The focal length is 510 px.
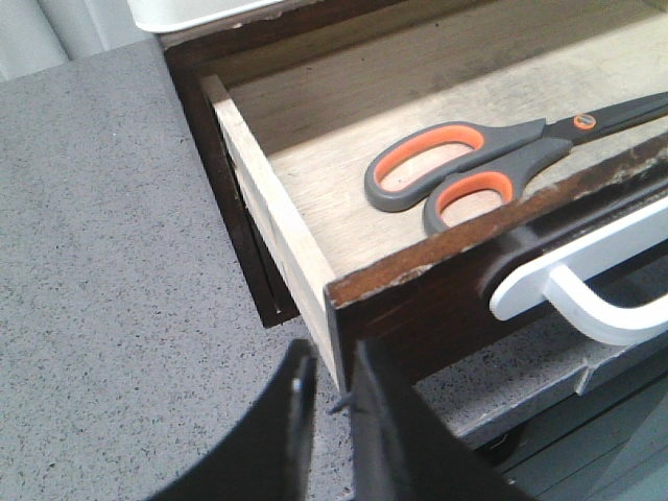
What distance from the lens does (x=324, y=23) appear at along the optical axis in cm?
22.8

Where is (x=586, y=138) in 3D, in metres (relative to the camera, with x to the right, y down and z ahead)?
(0.136, -0.049, 0.281)

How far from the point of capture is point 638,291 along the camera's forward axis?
345 mm

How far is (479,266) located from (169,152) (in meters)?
0.416

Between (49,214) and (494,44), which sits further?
(49,214)

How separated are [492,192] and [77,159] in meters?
0.424

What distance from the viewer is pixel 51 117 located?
0.575 meters

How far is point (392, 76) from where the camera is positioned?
324 millimetres

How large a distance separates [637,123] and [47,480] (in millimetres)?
394

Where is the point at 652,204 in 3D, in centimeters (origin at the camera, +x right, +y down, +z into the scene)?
(10.7, -0.9, 17.5)

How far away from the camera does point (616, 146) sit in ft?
0.916

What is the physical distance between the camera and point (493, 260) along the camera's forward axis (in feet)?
0.524

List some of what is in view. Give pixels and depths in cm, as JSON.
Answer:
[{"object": "drawer", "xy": [273, 214], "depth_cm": 19.0}, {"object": "white handle", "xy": [579, 303], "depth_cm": 16.5}]

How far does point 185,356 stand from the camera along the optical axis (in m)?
0.351

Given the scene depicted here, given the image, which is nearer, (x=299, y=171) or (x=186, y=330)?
(x=299, y=171)

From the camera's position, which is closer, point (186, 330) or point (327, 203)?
point (327, 203)

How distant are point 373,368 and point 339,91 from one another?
24.3 cm

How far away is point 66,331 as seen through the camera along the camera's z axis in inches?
14.78
